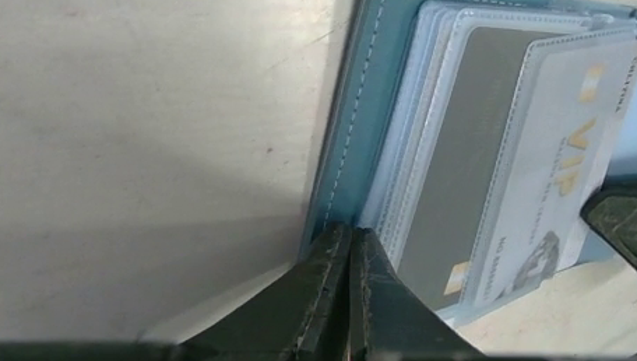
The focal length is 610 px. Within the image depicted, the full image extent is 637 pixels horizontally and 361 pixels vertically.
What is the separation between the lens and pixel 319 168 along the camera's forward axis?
0.141 m

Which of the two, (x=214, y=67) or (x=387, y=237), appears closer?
(x=214, y=67)

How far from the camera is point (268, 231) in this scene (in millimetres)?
143

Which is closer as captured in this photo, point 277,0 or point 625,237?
point 277,0

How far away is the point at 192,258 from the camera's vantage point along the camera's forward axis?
134mm

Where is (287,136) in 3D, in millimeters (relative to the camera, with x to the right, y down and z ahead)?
(-7, -10, 132)

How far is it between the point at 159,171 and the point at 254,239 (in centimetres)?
3.1

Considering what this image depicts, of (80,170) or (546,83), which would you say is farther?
(546,83)

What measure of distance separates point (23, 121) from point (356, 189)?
0.073 metres

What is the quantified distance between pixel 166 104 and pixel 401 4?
0.053m

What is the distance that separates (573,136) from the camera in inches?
6.79

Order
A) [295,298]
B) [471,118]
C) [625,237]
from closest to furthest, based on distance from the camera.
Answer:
[295,298]
[471,118]
[625,237]

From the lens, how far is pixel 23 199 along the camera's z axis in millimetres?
108

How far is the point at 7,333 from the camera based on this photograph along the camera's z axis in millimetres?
119

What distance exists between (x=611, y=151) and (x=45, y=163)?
165mm

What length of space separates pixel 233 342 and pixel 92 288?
0.185 ft

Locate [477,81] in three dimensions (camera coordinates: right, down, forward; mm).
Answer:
(38, -23, 140)

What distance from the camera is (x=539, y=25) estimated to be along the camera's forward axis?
14.2 centimetres

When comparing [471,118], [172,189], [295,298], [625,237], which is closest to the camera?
[295,298]

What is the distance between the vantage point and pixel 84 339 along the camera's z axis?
131 millimetres

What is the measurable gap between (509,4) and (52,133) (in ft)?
0.354

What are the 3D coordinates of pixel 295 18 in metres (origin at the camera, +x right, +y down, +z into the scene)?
(-0.004, -0.032, 0.119)

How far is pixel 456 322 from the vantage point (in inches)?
7.48
